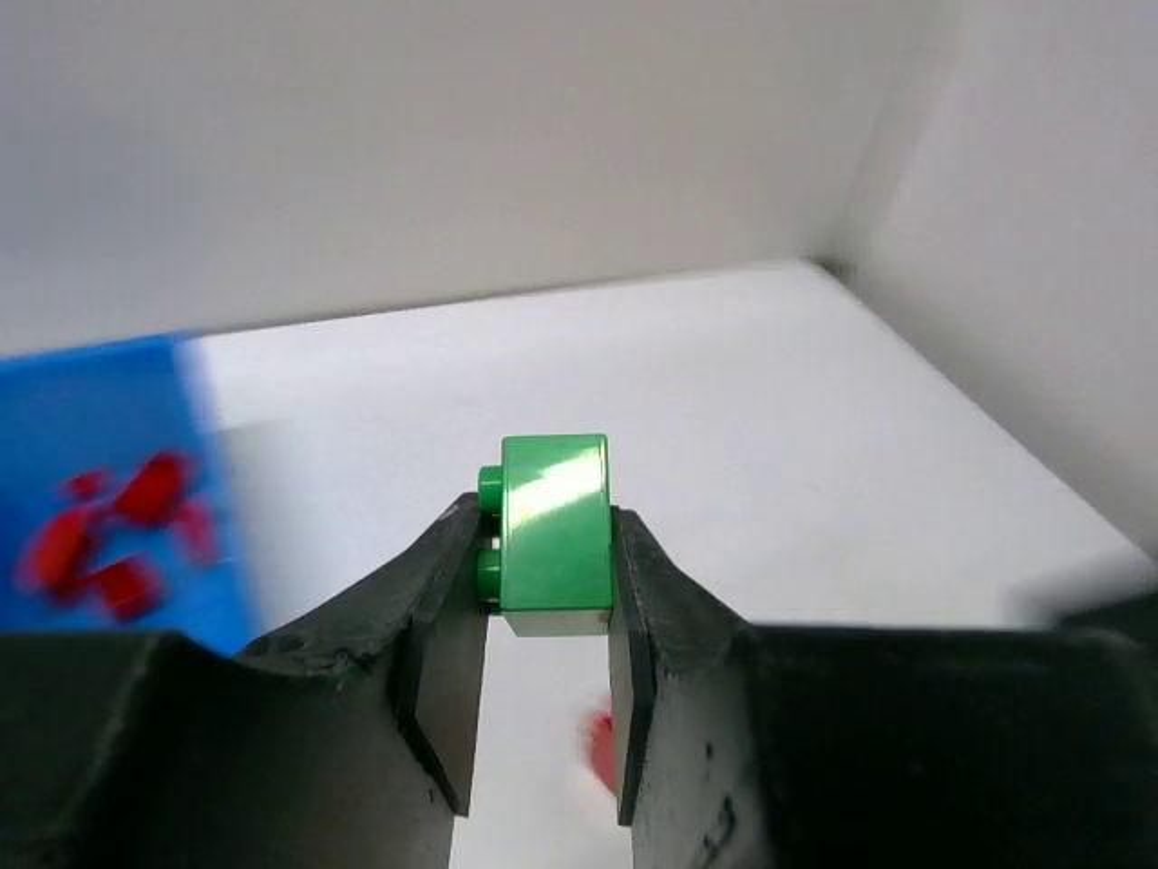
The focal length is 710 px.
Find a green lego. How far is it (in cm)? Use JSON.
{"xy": [549, 569], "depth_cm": 11.7}
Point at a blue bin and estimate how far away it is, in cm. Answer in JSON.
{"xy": [85, 408], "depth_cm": 47.3}
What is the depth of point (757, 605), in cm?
52.9
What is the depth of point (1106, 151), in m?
0.65
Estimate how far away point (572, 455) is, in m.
0.13
